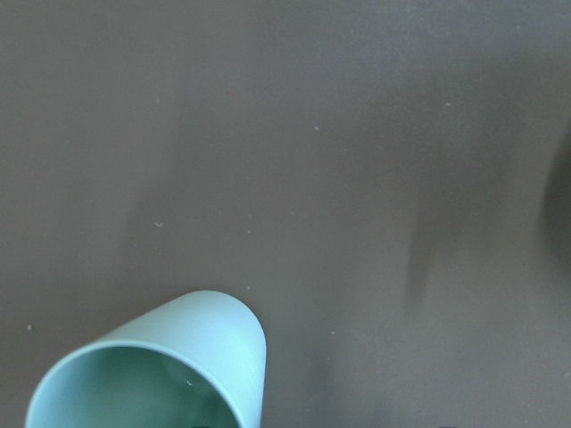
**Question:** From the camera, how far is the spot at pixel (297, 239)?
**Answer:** approx. 200 mm

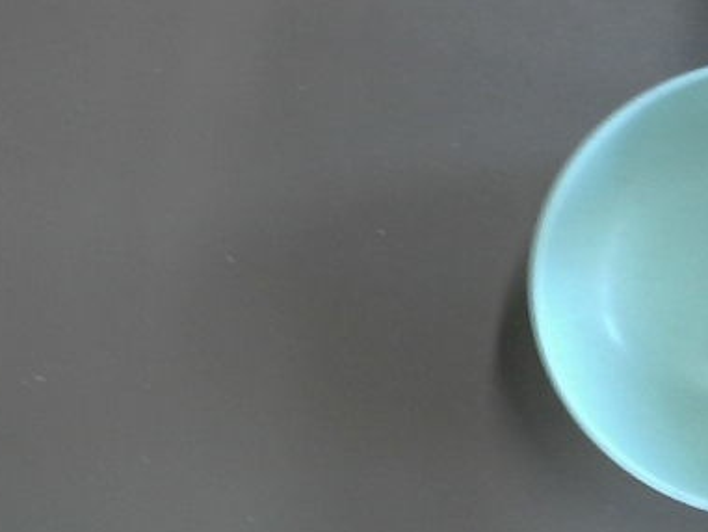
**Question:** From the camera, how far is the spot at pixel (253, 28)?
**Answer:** approx. 332 mm

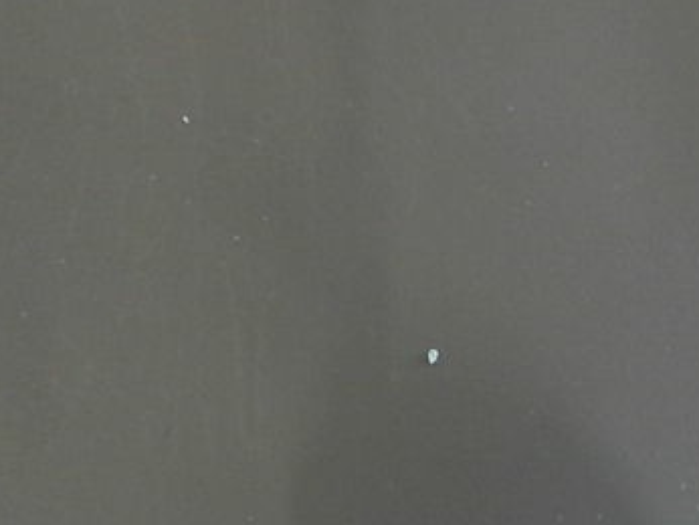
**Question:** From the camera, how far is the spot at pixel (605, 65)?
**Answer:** approx. 236 mm

